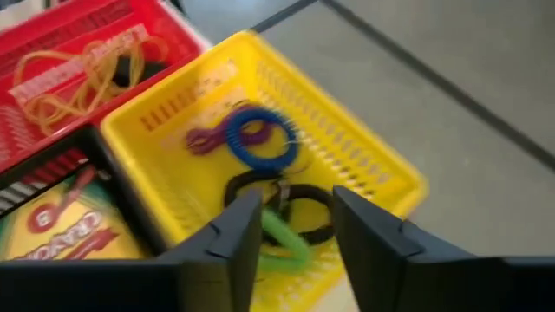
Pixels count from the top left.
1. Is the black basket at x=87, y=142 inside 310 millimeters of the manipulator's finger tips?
yep
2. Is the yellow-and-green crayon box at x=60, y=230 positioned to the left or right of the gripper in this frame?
left
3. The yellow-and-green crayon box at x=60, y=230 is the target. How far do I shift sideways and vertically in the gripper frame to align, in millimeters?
left: 133 millimeters; down: 40 millimeters
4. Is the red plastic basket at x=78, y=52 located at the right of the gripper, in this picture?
nope
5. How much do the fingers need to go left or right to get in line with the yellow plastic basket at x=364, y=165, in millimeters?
right: 41 millimeters
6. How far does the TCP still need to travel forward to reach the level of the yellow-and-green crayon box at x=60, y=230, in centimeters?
approximately 3.7 centimeters
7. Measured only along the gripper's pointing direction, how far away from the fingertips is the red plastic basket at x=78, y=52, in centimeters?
approximately 15.5 centimeters
